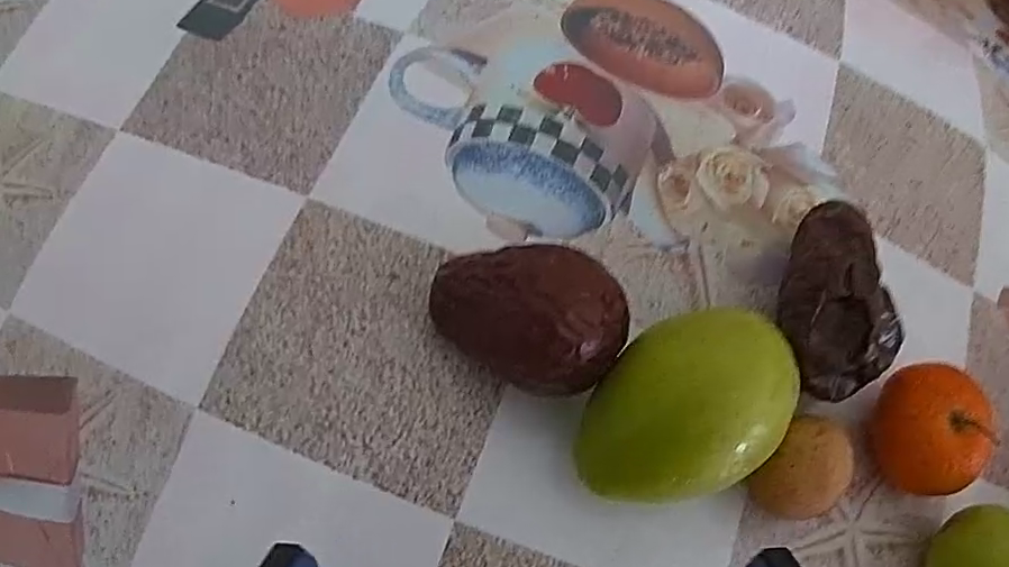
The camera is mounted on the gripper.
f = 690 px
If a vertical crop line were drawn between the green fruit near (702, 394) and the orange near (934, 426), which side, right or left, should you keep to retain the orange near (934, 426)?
right

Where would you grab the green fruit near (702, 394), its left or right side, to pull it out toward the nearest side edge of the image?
right

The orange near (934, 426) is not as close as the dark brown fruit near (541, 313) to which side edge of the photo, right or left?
left

